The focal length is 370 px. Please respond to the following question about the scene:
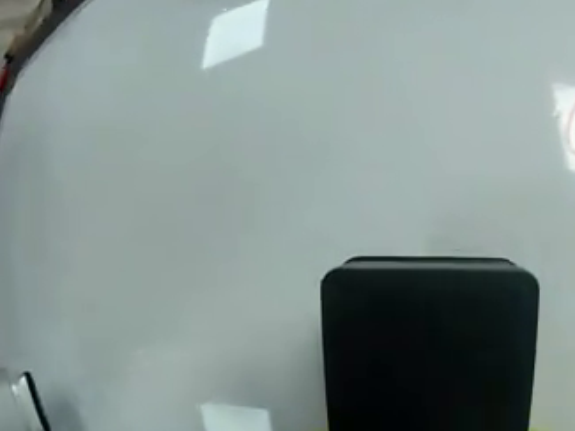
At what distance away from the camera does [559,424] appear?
0.091 metres

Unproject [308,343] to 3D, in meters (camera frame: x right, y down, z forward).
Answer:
(0.007, 0.049, 0.139)

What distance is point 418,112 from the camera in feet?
0.442

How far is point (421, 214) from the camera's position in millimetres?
127

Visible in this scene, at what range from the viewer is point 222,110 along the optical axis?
6.93 inches

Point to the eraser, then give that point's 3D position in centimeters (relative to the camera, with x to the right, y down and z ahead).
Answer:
(429, 415), at (3.0, 4.5, 7.0)

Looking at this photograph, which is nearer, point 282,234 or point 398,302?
point 398,302

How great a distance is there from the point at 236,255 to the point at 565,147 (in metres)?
0.138

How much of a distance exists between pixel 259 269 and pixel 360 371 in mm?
82

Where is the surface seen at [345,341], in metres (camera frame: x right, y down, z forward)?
(0.012, 0.028, 0.078)

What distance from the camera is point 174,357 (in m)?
0.167

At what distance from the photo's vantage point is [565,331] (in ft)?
0.321

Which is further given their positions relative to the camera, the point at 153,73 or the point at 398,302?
the point at 153,73

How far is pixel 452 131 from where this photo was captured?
0.419 ft

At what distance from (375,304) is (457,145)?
80 mm

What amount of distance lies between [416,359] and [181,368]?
0.425ft

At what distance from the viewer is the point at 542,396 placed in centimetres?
9.7
